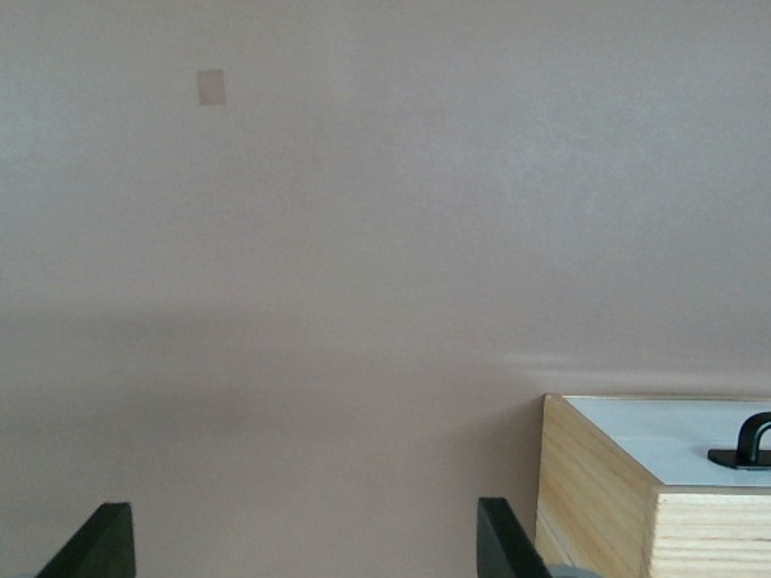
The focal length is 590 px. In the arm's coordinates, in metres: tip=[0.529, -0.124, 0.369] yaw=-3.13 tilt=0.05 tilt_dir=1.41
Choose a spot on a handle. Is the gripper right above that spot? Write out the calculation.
Handle: pixel (747, 456)
Spot straight below the gripper: (337, 301)
Offset right in the picture ≈ 0.273 m
Offset up in the picture ≈ -0.084 m
Picture right, in the arm's axes = (cos(yaw), sin(yaw)) = (cos(-3.13), sin(-3.13)) = (-1.000, -0.012)
Picture up, in the arm's axes = (-sin(yaw), cos(yaw)) = (0.012, -1.000)
Move = offset right × picture right + offset up × picture up = 0.273 × (-1.000, -0.012) + (-0.084) × (0.012, -1.000) = (-0.274, 0.081) m
New position = tip + move = (0.529, -0.124) + (-0.274, 0.081) = (0.255, -0.043) m
Length of the move = √((-0.274)² + 0.081²) = 0.286 m
Lined up (within 0.02 m)? 0.286 ≥ 0.02, so no
